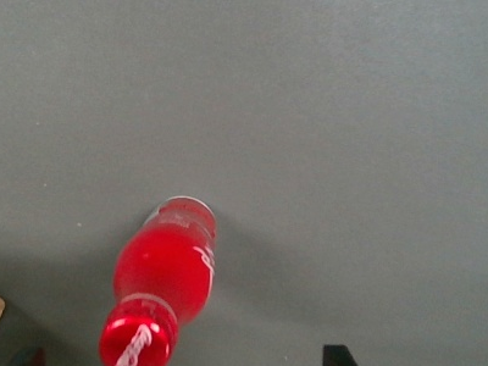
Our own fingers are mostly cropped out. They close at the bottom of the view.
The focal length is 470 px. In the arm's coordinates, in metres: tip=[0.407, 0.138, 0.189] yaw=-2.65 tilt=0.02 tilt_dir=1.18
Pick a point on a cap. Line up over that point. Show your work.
Cap: at (137, 344)
Where the gripper would land: (190, 286)
Error right in the picture: about -0.017 m
Error up in the picture: about -0.004 m
Picture right, in the arm's axes = (cos(yaw), sin(yaw)) = (cos(-2.65), sin(-2.65)) = (-0.882, -0.472)
Picture up, in the arm's axes = (-sin(yaw), cos(yaw)) = (0.472, -0.882)
Move = error right * picture right + error up * picture up = -0.017 * (-0.882, -0.472) + (-0.004) * (0.472, -0.882) = (0.013, 0.012) m
Goal = tip + move = (0.407, 0.138) + (0.013, 0.012) = (0.420, 0.150) m
Distance to move = sqrt(0.013^2 + 0.012^2) = 0.018 m
Lined up to begin with (within 0.02 m)? 0.018 < 0.02, so yes
